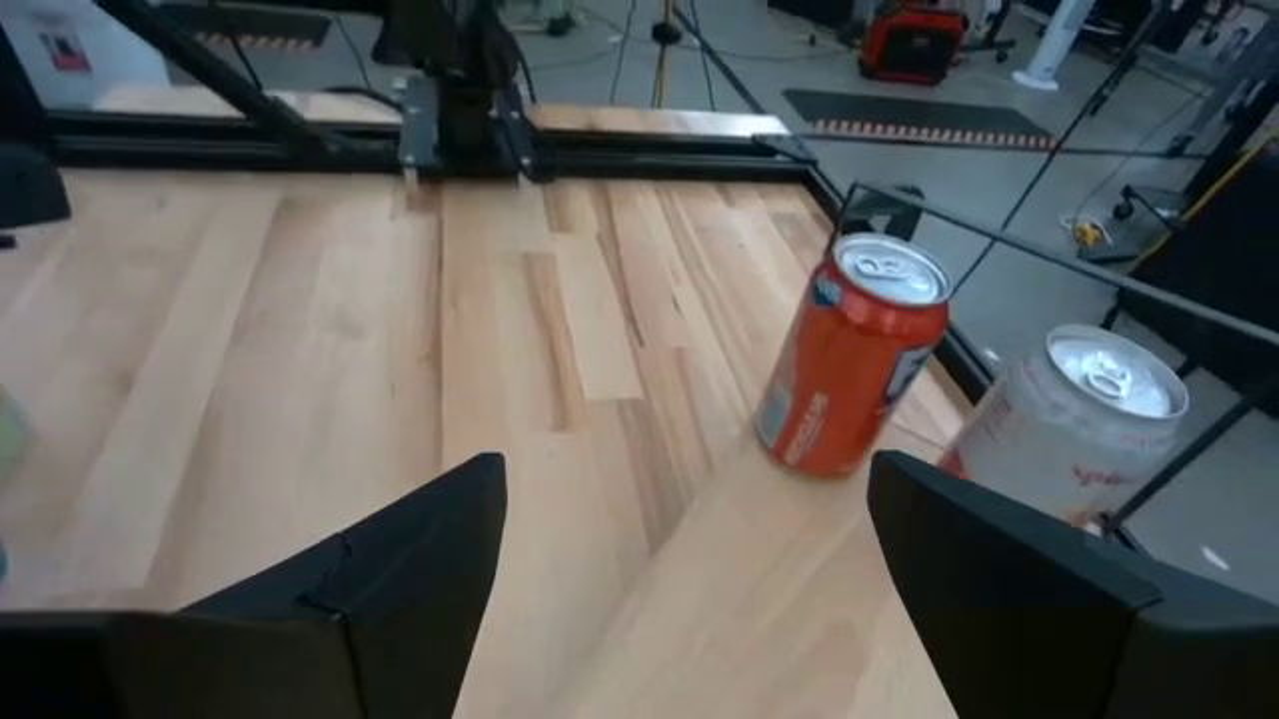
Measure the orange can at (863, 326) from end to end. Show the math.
Actual size ≈ 12.6 cm
Opposite edges: (778, 458), (914, 248)
Size in the image = √((914 - 778)² + (458 - 248)²) = 250 px
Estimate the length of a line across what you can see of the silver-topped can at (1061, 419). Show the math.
Actual size ≈ 6.9 cm
Opposite edges: (1000, 378), (1147, 477)
Size in the image = √((1147 - 1000)² + (477 - 378)²) = 177 px
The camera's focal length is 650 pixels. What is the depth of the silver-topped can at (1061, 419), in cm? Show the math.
Depth = focal length · actual size / size in the image = 650 · 6.9 / 177 = 25.3 cm
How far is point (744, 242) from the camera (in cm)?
62.4
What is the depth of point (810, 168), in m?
0.729
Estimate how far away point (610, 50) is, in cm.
340.5
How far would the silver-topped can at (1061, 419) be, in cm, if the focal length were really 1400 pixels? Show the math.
Depth = focal length · actual size / size in the image = 1400 · 6.9 / 177 = 54.6 cm
